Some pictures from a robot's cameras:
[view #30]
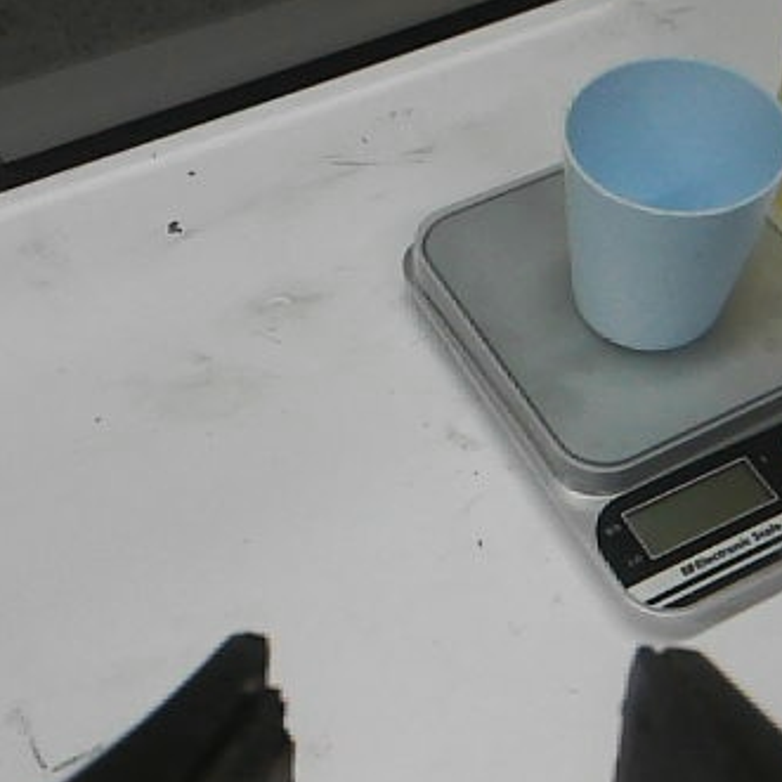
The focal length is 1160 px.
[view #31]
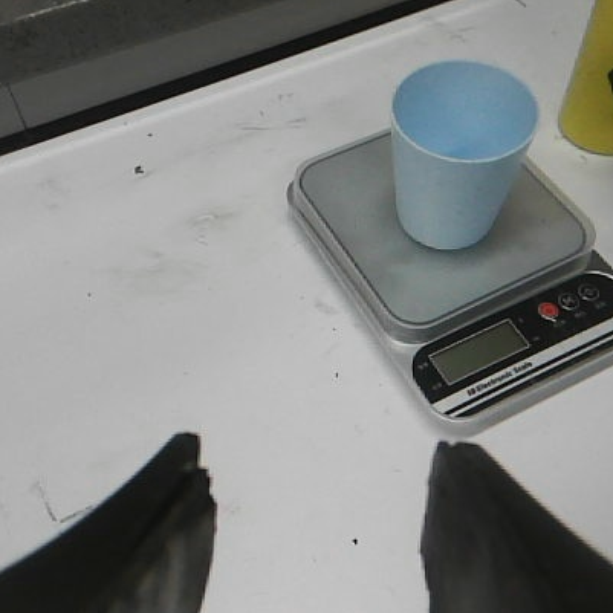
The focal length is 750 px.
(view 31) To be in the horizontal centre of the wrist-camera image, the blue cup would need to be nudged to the left.
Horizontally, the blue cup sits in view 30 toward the right.
